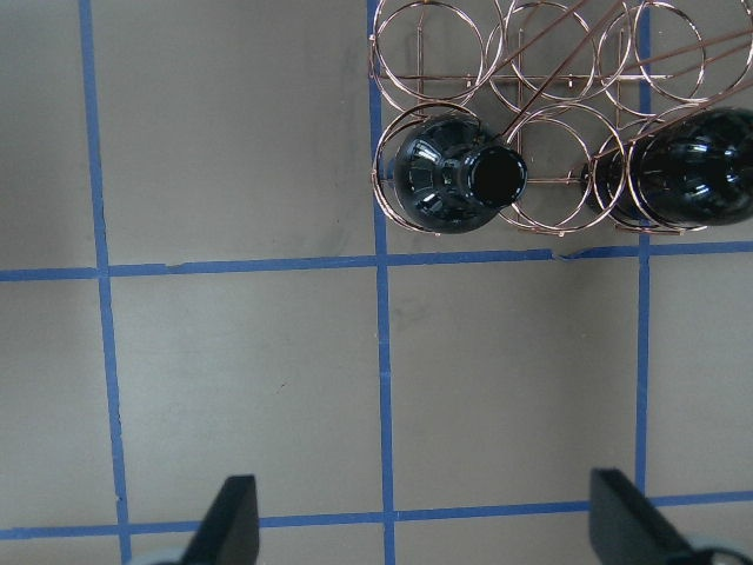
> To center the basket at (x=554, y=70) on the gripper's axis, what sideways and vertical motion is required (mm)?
140 to the right and 213 up
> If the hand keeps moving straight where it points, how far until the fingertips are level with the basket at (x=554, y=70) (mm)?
332
